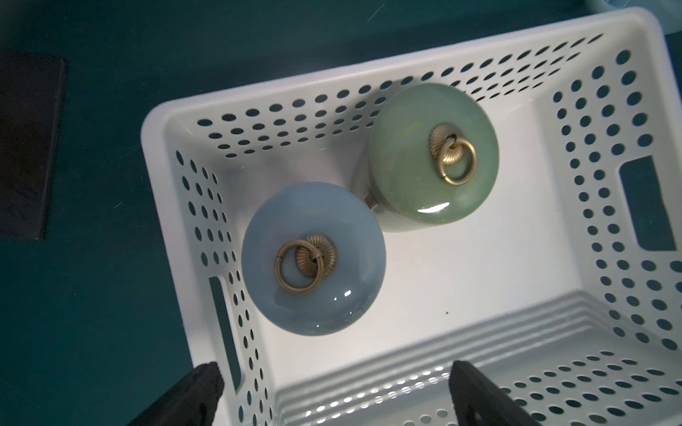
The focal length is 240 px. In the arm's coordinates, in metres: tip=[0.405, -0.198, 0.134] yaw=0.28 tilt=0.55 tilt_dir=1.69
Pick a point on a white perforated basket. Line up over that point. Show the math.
White perforated basket: pixel (550, 302)
Where the gripper would land: (331, 335)
Offset right in the image: about 0.220 m
Offset up in the image: about -0.007 m, after correcting for the viewing angle (in raw pixels, the point is above the landing spot)
Image right, in the arm's axes = (cos(yaw), sin(yaw)) = (cos(0.28), sin(0.28)) = (0.961, 0.276)
Image up, in the arm's axes = (-sin(yaw), cos(yaw)) = (-0.276, 0.961)
Move = offset right * image right + offset up * image up = 0.220 * (0.961, 0.276) + (-0.007) * (-0.276, 0.961) = (0.213, 0.054) m
New position = tip + move = (0.405, -0.198) + (0.213, 0.054) = (0.618, -0.144) m
Distance to move = sqrt(0.213^2 + 0.054^2) = 0.220 m
Lined up before the move (within 0.02 m)? 0.220 >= 0.02, so no
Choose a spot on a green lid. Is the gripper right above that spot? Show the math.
Green lid: pixel (413, 187)
Where the gripper would land: (331, 335)
Offset right in the image: about 0.045 m
Offset up in the image: about 0.074 m
Image right, in the arm's axes = (cos(yaw), sin(yaw)) = (cos(0.28), sin(0.28)) = (0.961, 0.276)
Image up, in the arm's axes = (-sin(yaw), cos(yaw)) = (-0.276, 0.961)
Move = offset right * image right + offset up * image up = 0.045 * (0.961, 0.276) + 0.074 * (-0.276, 0.961) = (0.023, 0.084) m
New position = tip + move = (0.405, -0.198) + (0.023, 0.084) = (0.428, -0.114) m
Distance to move = sqrt(0.023^2 + 0.084^2) = 0.087 m
Lined up (within 0.02 m)? 0.087 >= 0.02, so no
